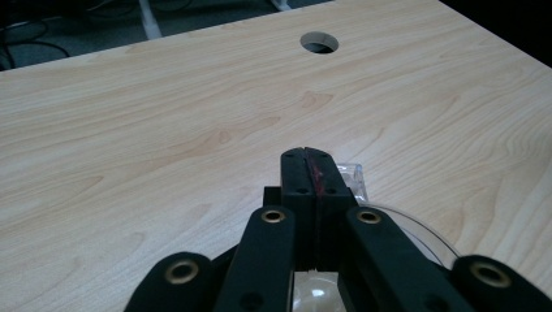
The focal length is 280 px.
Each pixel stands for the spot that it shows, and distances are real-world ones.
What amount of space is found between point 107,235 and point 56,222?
0.130ft

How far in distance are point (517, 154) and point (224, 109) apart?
11.38 inches

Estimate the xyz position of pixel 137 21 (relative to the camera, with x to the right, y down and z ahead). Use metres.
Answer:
(-0.718, -0.698, 1.450)

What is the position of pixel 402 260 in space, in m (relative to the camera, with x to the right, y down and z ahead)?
(0.025, 0.021, 0.056)

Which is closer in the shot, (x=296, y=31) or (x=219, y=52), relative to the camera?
(x=219, y=52)

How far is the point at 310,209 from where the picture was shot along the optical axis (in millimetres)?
81

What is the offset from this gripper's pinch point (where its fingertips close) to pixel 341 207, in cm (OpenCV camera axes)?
(0.9, 0.7, -3.4)

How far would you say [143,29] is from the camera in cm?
141.7

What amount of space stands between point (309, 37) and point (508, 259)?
307mm

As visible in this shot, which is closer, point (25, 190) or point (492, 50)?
point (25, 190)

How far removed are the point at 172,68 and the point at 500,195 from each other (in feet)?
1.121

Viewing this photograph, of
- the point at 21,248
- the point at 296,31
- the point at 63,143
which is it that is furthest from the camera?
the point at 296,31

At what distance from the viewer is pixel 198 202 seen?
0.723 ft

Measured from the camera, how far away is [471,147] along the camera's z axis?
10.75 inches

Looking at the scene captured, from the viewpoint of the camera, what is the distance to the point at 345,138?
269mm

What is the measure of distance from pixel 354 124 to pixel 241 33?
0.190 metres

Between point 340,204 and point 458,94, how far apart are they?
0.317m

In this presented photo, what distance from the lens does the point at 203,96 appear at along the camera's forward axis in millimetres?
288

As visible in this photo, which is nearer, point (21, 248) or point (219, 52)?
point (21, 248)

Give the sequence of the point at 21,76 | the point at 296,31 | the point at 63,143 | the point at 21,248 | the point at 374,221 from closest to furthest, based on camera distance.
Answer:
the point at 374,221, the point at 21,248, the point at 63,143, the point at 21,76, the point at 296,31

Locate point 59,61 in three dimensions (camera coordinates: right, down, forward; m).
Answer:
(-0.234, -0.102, 0.302)

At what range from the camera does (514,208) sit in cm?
23.7

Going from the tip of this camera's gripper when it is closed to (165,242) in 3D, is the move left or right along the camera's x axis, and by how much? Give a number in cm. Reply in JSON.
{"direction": "left", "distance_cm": 8.8}

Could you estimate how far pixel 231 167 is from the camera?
24.1 centimetres

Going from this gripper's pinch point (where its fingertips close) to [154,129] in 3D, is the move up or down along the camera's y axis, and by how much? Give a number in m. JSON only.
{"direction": "up", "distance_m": 0.032}

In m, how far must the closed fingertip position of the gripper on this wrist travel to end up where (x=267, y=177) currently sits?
0.126

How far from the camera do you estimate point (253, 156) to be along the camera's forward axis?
0.249 meters
